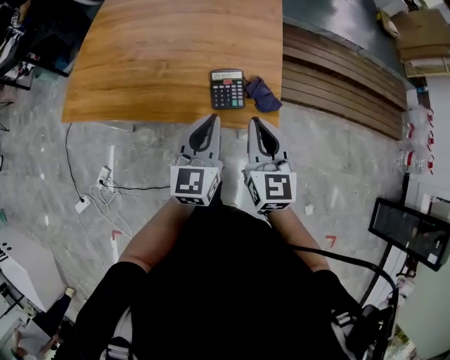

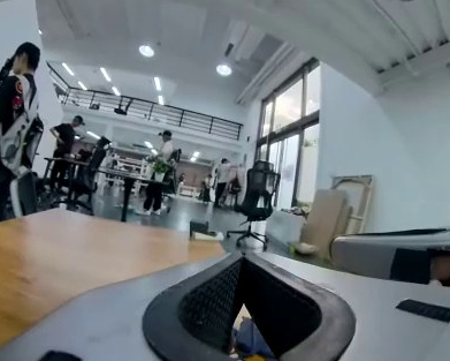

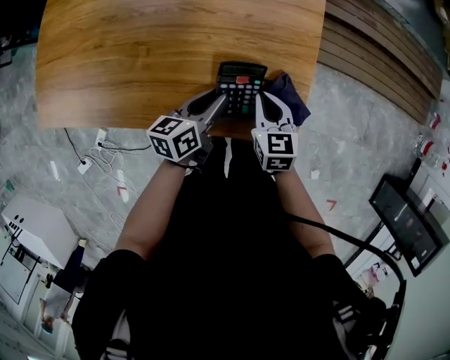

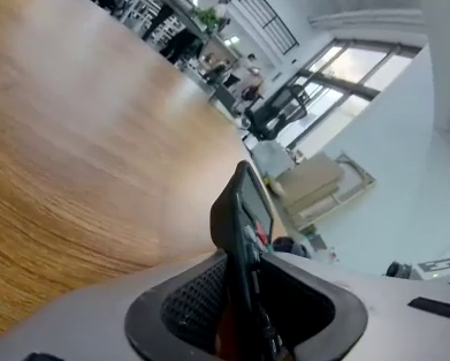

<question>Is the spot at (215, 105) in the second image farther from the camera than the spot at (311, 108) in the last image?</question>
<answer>Yes.</answer>
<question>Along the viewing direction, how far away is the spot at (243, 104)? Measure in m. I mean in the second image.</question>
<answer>About 6.57 meters.</answer>
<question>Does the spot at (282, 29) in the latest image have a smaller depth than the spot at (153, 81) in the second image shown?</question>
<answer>Yes.</answer>
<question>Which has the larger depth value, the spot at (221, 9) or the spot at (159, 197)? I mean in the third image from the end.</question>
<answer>The spot at (159, 197).</answer>
